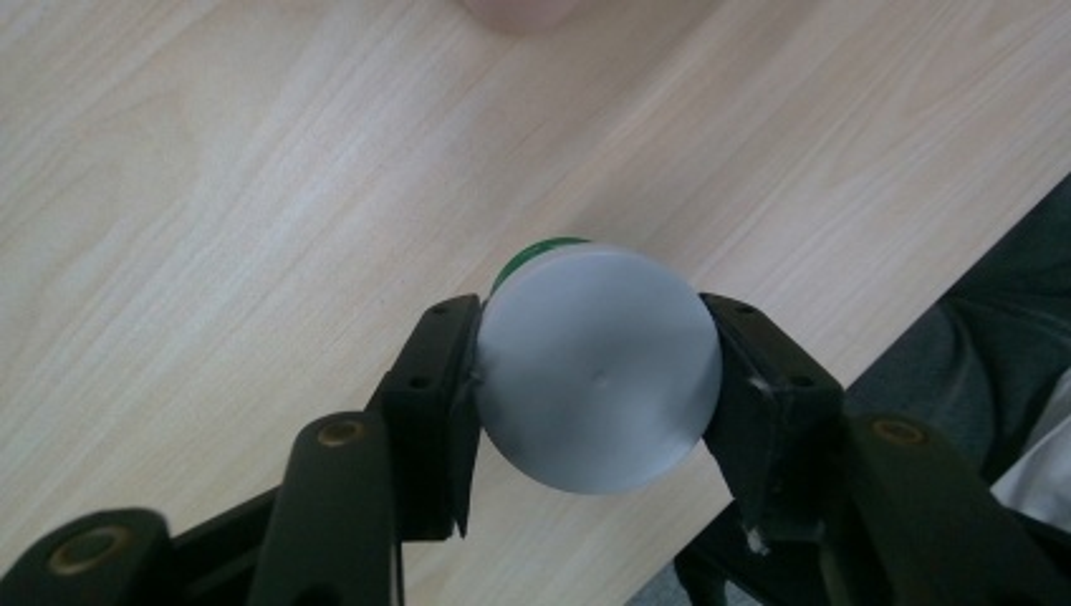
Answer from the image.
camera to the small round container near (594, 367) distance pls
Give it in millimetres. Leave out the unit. 88
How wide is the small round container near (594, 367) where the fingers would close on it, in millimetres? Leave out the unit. 40
